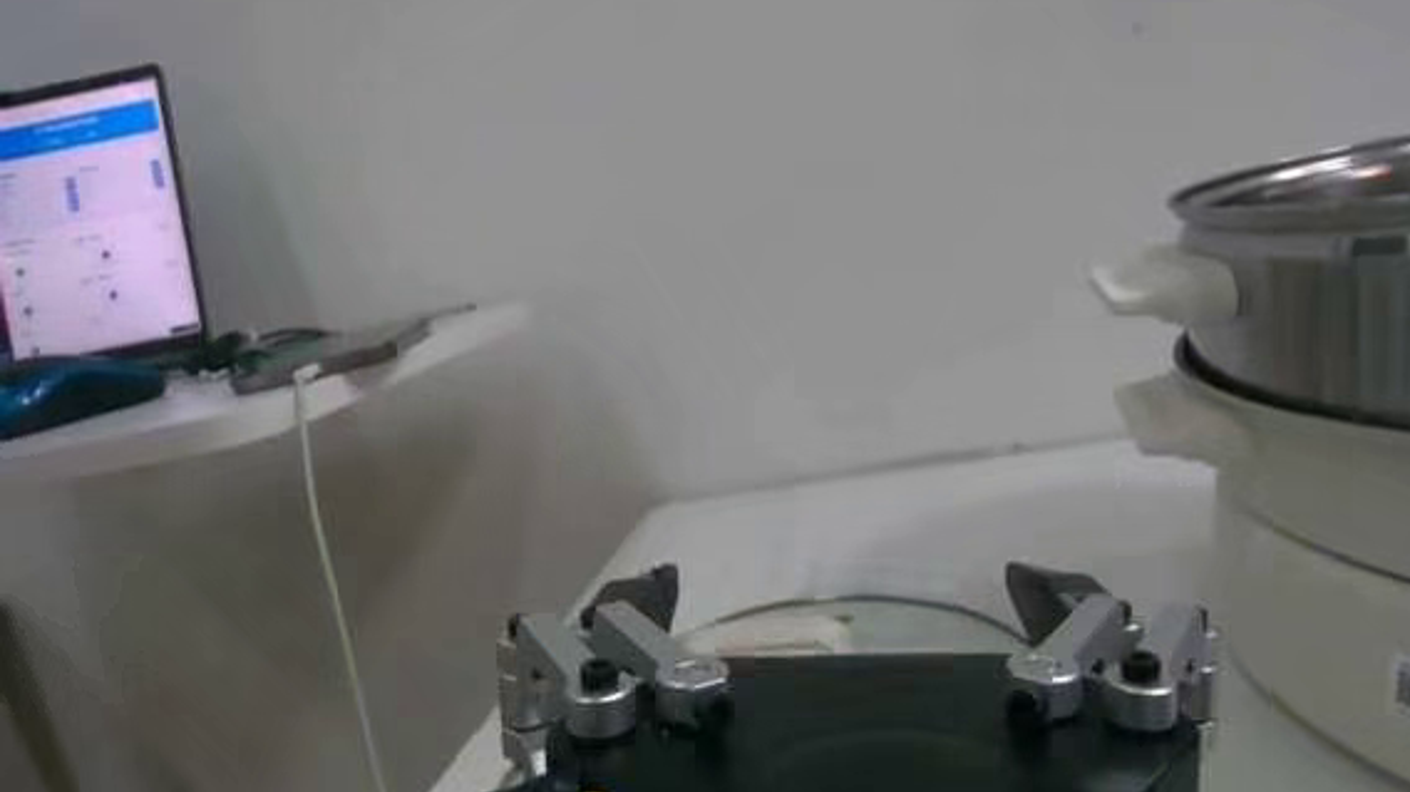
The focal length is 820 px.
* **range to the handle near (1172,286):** 32 centimeters
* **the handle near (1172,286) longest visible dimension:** 5 centimeters
